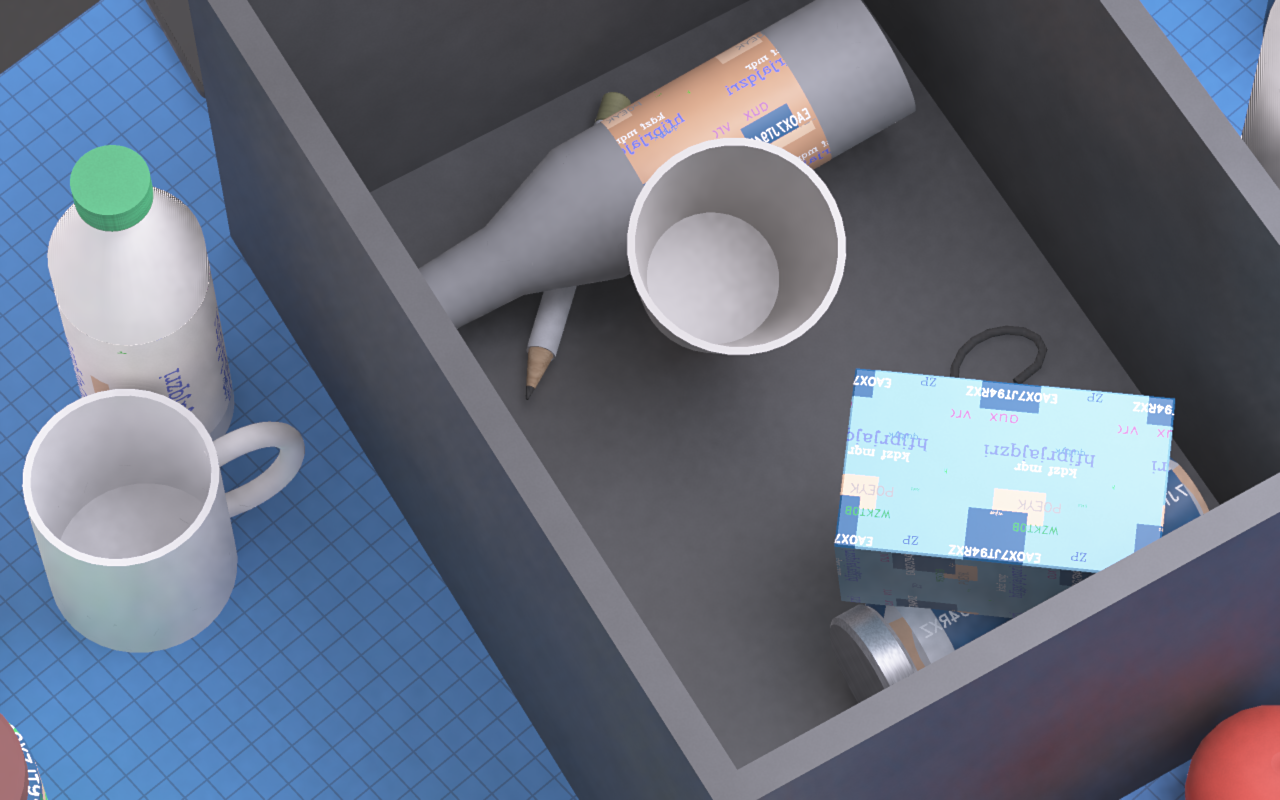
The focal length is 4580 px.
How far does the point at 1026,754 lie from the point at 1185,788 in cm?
11.0

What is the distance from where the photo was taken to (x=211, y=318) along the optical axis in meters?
1.798

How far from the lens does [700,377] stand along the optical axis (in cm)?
188.4

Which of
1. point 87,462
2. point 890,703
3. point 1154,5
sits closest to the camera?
point 890,703

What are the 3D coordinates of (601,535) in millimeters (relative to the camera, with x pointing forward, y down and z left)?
(1853, 55, 16)

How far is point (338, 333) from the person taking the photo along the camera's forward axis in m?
1.796

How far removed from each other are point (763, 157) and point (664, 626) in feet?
0.639

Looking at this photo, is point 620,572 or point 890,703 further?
point 620,572

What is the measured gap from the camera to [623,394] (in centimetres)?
188.1

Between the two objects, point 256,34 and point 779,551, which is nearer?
point 256,34

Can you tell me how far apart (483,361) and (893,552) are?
0.252 metres

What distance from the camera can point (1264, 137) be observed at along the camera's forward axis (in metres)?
1.713

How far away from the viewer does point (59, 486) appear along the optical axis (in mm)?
1825

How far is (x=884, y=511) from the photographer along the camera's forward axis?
1710 mm

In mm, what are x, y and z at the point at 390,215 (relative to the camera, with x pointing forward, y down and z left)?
(1919, -77, 104)

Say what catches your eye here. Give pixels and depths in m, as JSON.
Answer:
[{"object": "box", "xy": [993, 490], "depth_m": 1.710}]

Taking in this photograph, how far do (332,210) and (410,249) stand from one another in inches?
8.89

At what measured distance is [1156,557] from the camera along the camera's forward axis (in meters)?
1.609
